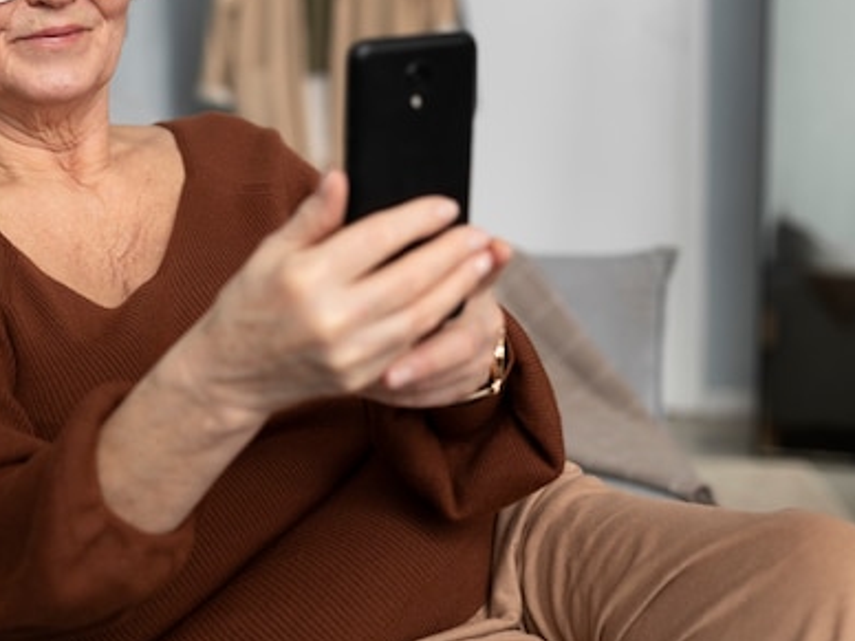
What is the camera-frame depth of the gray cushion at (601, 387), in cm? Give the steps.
Opposite edges: (630, 254), (668, 497)
Physical span across the view ≈ 30.8 cm
Span in the image = √((668 - 630)² + (497 - 254)²) = 246 px
Focal length ≈ 1640 px
Distance from the camera = focal length × physical span / span in the image = 1640 × 30.8 / 246 = 205.3 cm
